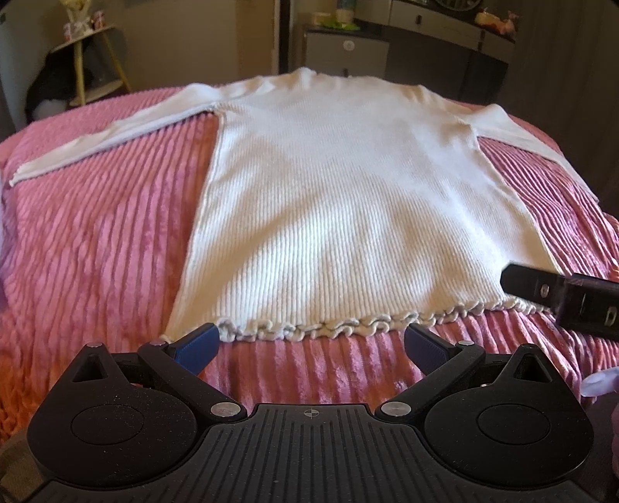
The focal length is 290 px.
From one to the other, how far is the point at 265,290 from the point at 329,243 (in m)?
0.071

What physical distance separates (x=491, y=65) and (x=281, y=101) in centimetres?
168.1

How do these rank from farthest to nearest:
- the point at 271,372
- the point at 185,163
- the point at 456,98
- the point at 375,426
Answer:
the point at 456,98 > the point at 185,163 > the point at 271,372 > the point at 375,426

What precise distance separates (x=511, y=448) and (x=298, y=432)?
4.8cm

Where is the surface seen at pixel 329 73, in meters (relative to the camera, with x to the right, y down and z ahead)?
(0.084, -0.884, 1.205)

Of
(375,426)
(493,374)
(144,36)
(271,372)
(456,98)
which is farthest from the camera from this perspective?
(456,98)

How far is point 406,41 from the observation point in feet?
4.426

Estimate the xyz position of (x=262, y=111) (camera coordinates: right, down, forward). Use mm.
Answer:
(-71, -212, 384)

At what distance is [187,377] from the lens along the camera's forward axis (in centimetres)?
7.4

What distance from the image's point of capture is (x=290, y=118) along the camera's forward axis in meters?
0.381

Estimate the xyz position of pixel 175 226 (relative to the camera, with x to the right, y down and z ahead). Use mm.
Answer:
(-130, -29, 257)

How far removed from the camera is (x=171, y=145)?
336 mm

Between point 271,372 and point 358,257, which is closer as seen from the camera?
point 271,372

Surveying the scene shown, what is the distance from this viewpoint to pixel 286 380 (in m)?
0.178

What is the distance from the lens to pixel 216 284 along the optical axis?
0.211 metres

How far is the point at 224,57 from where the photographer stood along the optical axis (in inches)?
56.66

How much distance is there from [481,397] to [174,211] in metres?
0.287

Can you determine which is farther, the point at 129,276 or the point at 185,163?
the point at 185,163

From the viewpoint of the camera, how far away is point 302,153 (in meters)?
0.325

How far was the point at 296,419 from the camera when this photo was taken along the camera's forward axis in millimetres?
59

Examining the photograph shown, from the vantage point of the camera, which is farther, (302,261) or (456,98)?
(456,98)

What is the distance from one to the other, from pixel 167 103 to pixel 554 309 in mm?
544

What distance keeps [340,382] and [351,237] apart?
12.6cm
